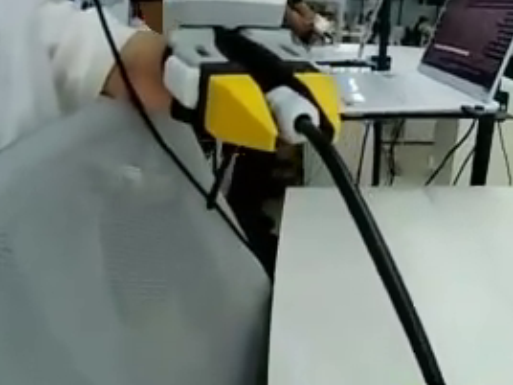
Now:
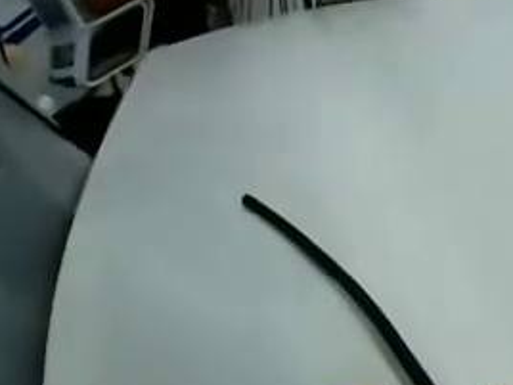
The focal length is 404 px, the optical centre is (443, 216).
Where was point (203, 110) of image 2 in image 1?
[364, 262]
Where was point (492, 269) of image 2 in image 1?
out of view
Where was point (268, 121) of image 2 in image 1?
[419, 283]
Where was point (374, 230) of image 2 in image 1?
[501, 363]
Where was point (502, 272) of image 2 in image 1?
out of view
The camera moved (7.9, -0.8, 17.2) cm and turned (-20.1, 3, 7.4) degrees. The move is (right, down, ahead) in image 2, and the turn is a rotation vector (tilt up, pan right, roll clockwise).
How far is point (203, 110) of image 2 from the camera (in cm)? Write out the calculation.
Match in image 1: (364, 262)
Lens distortion: too large to triangulate
Estimated depth ≈ 28.6 cm
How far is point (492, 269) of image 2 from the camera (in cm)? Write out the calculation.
Match in image 1: out of view, so can't triangulate
Estimated depth ≈ 19.4 cm
